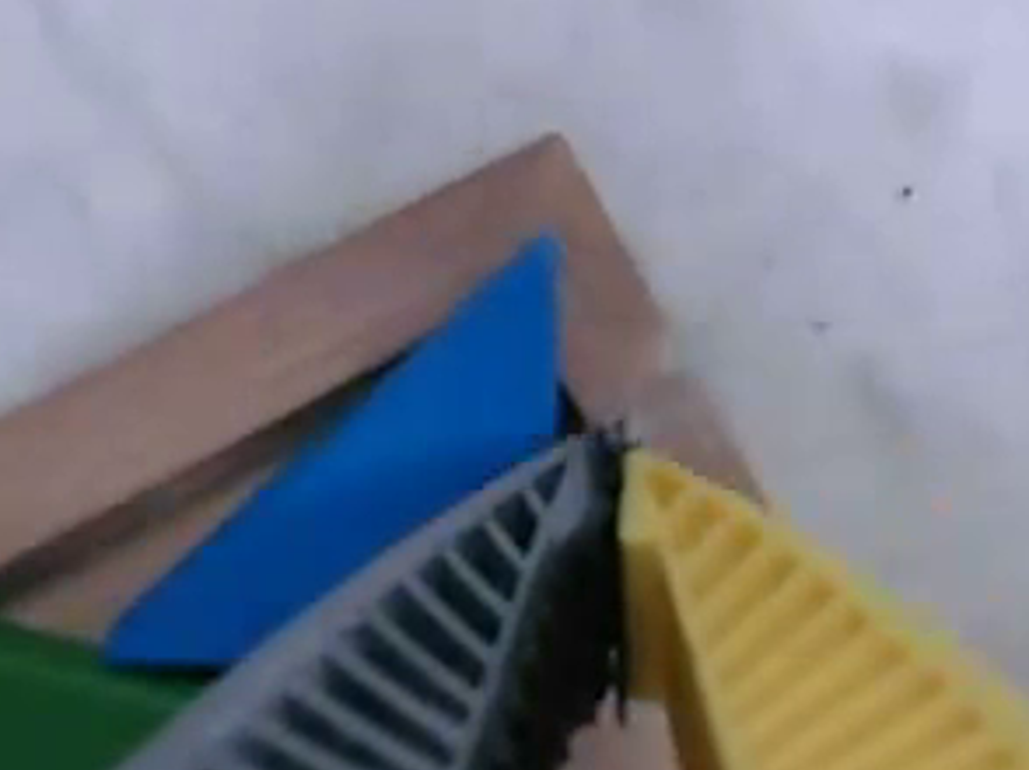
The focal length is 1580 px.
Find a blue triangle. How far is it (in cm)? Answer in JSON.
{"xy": [463, 411], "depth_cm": 12.2}
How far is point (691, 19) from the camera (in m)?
0.139
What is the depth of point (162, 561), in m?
0.127
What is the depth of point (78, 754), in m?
0.117
